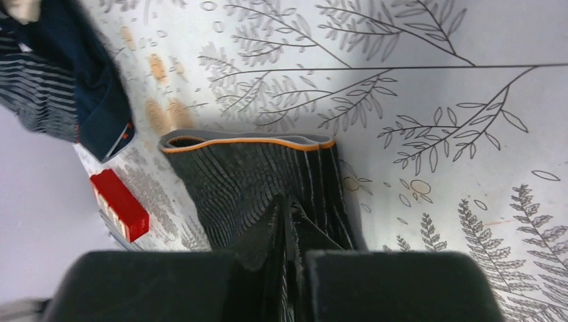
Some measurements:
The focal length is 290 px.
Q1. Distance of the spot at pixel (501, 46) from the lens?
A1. 0.08 m

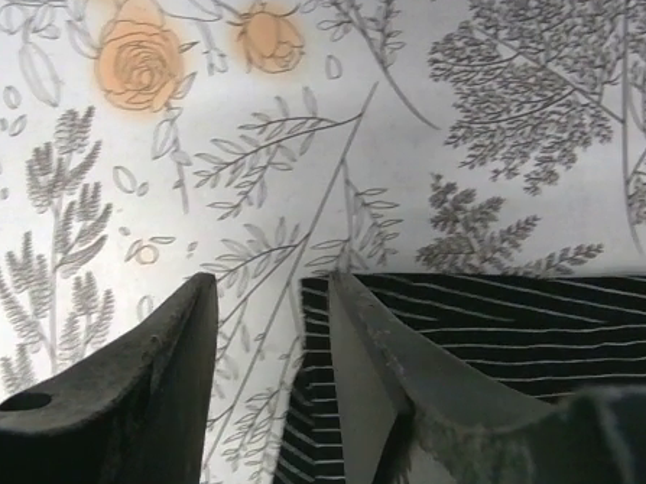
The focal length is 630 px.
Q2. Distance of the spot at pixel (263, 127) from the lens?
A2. 0.18 m

